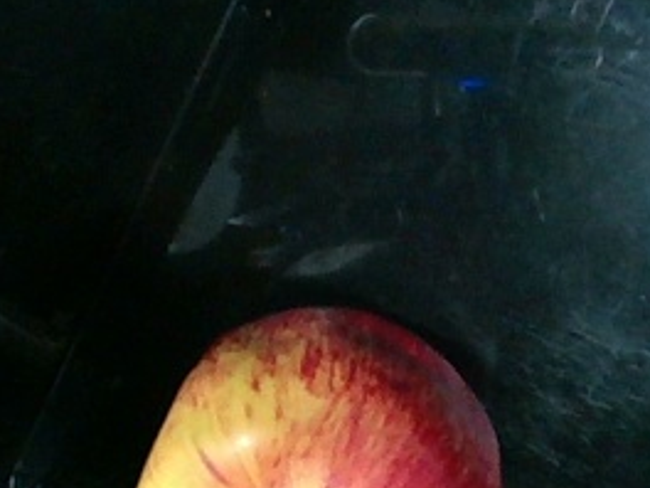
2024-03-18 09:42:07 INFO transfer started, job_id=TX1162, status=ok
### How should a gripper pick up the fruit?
Gently, to avoid bruising it.

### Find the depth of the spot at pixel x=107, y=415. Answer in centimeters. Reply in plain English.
I'd estimate 23 cm.

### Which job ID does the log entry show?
The log entry shows job ID TX1162.

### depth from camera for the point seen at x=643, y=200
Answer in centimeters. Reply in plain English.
Its depth is about 20 cm.

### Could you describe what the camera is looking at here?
A round fruit with mottled red and yellow skin, which looks like an apple, is partly visible at the bottom of the view. It is in front of a dark, scuffed surface with pale smudges and scratches. A small bright blue spot shows near the top.

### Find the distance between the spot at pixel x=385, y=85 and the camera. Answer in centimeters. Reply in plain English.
I'd say 21 cm.

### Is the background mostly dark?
Yes, the background is mostly very dark.

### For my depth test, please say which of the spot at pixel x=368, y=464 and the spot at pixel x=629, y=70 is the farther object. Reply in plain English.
It's the spot at pixel x=629, y=70.

